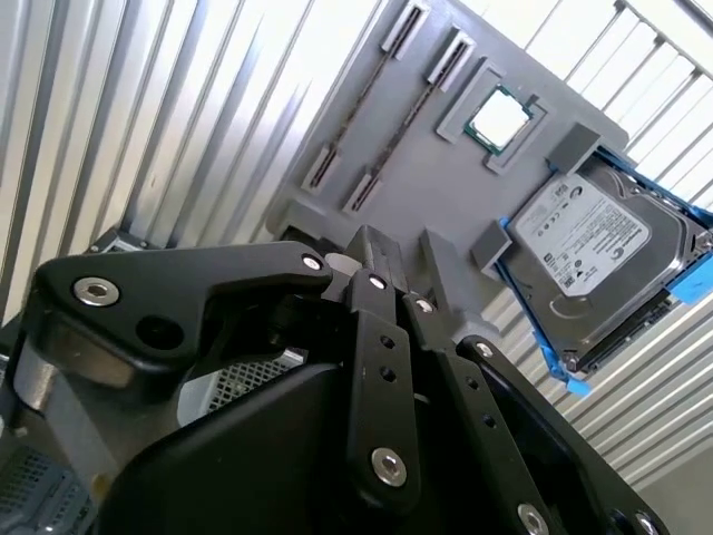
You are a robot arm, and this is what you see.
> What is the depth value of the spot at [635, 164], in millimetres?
346
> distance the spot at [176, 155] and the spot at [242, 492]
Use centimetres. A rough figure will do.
33
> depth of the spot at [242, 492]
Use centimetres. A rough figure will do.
6
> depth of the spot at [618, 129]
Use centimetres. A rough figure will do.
33
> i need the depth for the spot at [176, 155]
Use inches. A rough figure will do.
13
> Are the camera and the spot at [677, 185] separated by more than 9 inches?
yes
